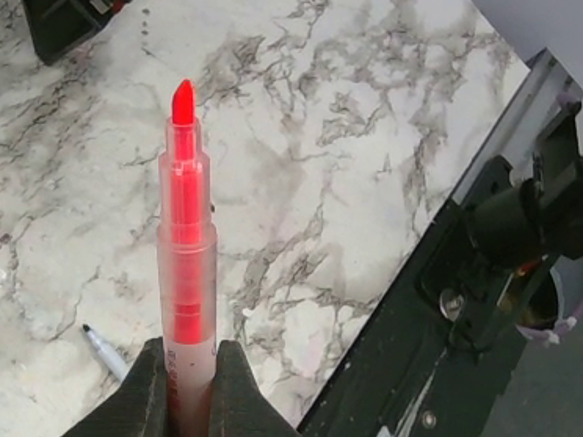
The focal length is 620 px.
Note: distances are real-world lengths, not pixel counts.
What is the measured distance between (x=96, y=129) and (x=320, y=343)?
20.7cm

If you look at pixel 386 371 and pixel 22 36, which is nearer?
pixel 22 36

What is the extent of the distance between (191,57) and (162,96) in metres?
0.048

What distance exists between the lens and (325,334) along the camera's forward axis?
16.81 inches

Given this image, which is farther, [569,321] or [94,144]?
[569,321]

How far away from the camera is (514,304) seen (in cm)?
54.4

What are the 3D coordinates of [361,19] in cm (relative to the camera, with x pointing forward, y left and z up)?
(59.5, -6.2, 18.2)

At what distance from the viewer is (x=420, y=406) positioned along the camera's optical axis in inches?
17.55

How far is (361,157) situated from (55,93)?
0.811ft

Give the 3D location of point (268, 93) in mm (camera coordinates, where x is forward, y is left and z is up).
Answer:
(490, 19, 97)

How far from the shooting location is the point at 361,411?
0.418m

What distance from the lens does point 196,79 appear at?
454 mm

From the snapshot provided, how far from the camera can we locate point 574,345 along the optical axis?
0.573m

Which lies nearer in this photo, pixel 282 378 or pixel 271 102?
pixel 282 378

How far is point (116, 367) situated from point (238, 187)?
16.1cm

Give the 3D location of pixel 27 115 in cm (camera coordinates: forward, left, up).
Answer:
(36.8, 16.2, 6.4)

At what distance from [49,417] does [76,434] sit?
0.830 feet

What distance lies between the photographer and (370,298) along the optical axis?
46.3cm

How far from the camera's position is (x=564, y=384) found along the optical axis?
21.43 inches

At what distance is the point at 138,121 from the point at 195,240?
332mm

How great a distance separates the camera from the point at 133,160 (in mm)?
397

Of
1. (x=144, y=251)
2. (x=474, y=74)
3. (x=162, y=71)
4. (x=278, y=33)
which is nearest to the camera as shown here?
(x=144, y=251)

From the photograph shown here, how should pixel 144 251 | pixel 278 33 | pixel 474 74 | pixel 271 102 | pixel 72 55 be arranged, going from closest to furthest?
pixel 144 251
pixel 72 55
pixel 271 102
pixel 278 33
pixel 474 74
